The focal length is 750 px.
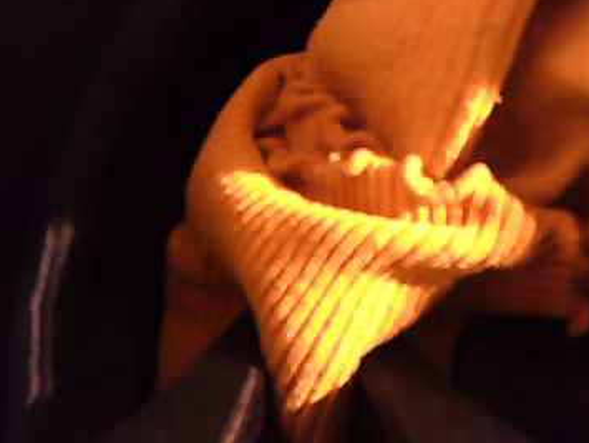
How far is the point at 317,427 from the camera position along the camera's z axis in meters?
0.103

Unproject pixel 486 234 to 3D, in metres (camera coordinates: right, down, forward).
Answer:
(0.026, 0.002, 0.103)

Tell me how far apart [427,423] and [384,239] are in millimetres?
25

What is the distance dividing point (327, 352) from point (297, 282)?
0.010m

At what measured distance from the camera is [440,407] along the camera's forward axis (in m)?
0.091

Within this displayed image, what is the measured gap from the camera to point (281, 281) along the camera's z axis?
105 mm

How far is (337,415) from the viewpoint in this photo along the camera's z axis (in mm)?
105

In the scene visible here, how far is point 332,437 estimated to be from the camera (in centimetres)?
10.4

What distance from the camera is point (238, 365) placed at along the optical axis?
0.102 metres

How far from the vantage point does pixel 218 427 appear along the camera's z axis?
0.287 ft

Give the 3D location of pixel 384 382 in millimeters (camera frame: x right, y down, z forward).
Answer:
(11, 20, 98)

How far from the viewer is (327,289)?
0.338 feet

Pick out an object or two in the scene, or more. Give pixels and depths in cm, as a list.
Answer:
- socks (422,199): 10.3 cm
